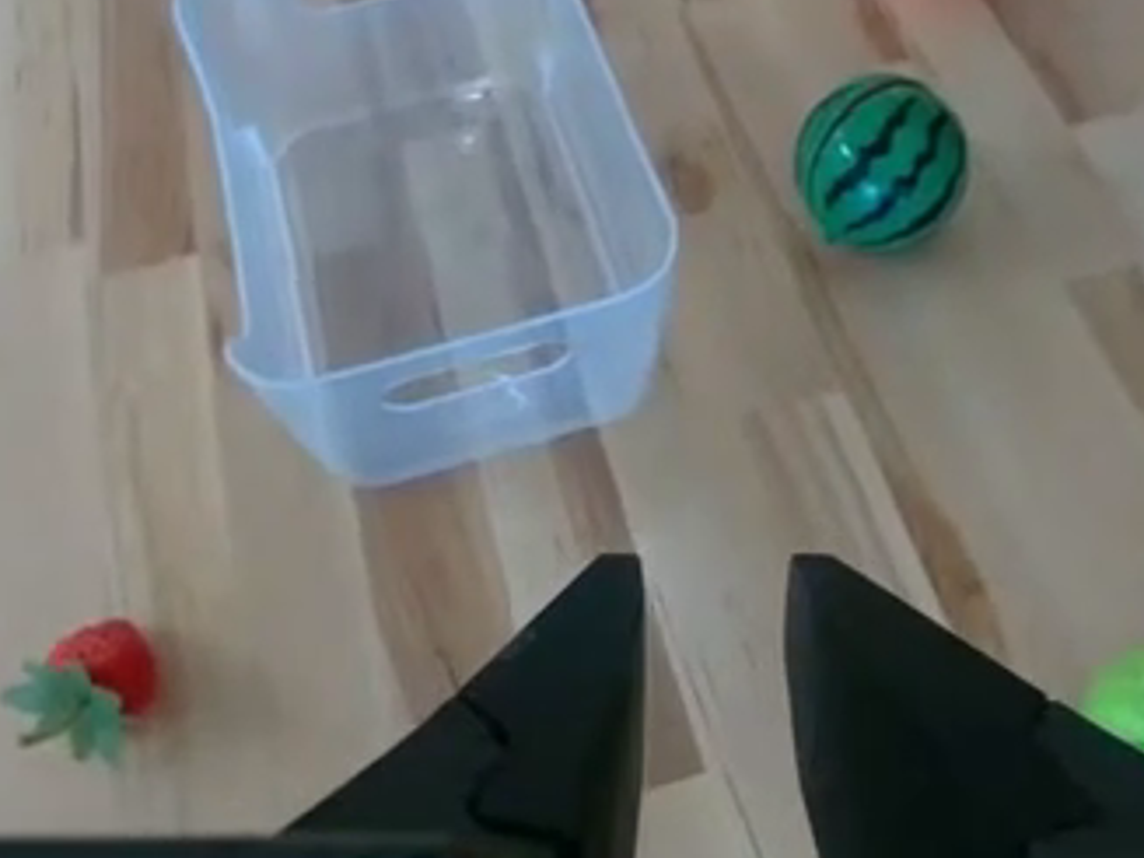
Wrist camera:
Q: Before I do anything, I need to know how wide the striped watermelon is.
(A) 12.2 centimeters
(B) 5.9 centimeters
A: (B) 5.9 centimeters
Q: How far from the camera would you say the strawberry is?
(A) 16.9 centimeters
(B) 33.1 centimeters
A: (B) 33.1 centimeters
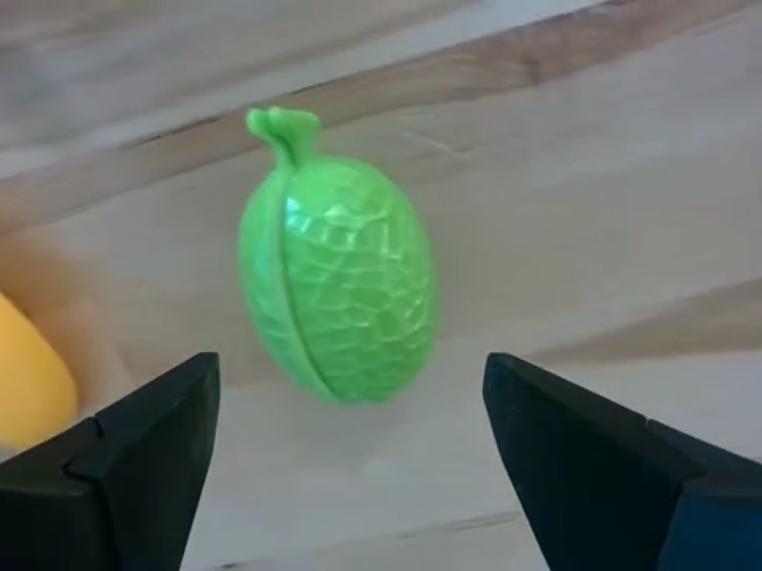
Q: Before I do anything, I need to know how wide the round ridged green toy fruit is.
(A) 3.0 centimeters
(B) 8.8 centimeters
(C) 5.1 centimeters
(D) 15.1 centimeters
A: (C) 5.1 centimeters
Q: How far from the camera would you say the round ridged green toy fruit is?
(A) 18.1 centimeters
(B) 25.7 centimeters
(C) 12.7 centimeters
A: (C) 12.7 centimeters
